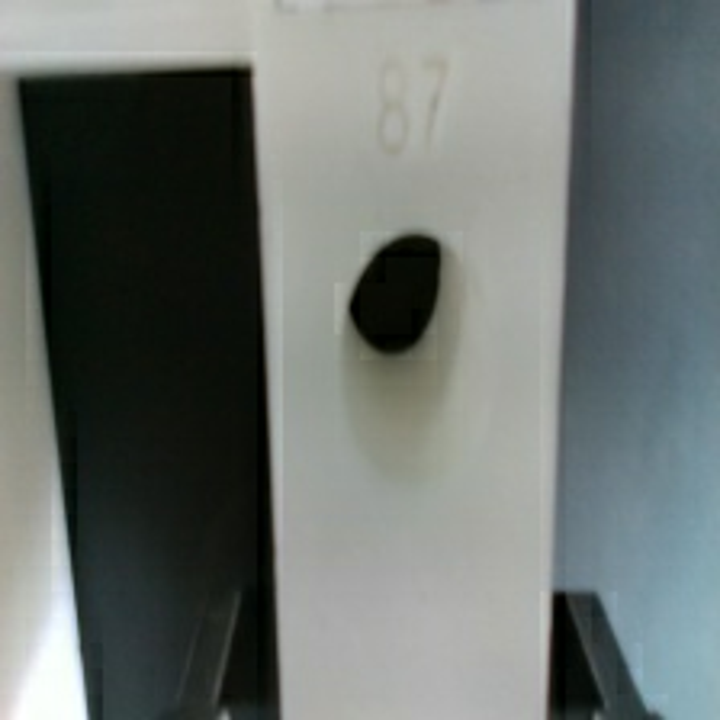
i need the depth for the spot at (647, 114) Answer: That's 9.7 cm.
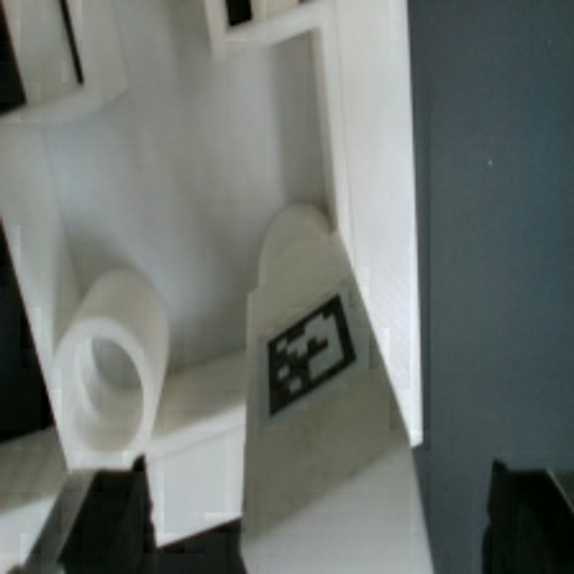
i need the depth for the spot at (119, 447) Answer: That's 14.0 cm.
